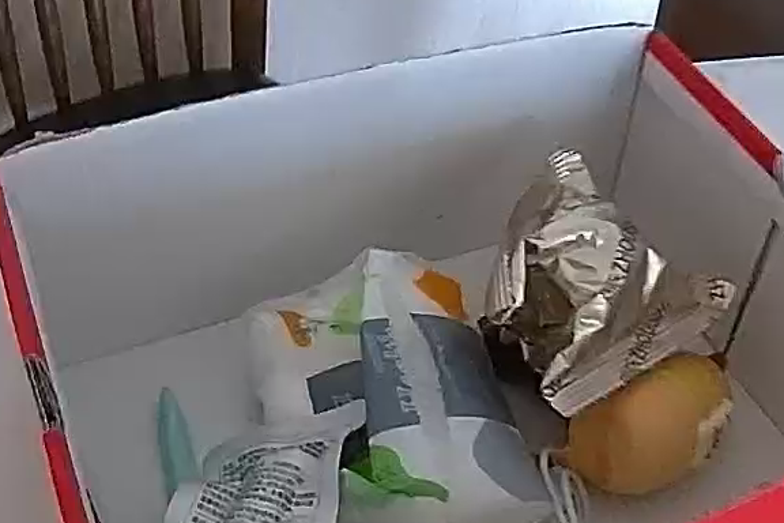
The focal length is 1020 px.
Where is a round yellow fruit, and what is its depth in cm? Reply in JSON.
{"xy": [648, 443], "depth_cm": 35.5}
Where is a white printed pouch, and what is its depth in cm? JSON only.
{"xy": [403, 409], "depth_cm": 35.0}
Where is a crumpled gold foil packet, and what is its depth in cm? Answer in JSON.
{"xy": [594, 286], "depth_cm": 35.6}
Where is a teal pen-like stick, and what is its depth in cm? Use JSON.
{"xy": [181, 443], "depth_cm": 37.9}
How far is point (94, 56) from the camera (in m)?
1.057
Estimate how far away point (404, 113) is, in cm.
40.0
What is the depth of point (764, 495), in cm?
26.6
